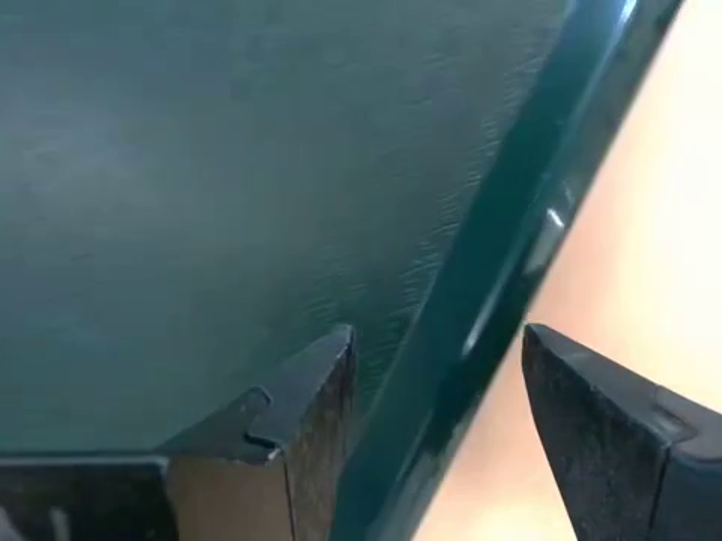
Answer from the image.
Comparing how far the surface at 591,403 and the surface at 692,391 are from the camera, the nearer is the surface at 591,403.
The direct distance between the surface at 692,391 and the surface at 250,77 works out to 14.4 centimeters.
Measured from the camera, the surface at 250,77 is 13.6 centimeters away.
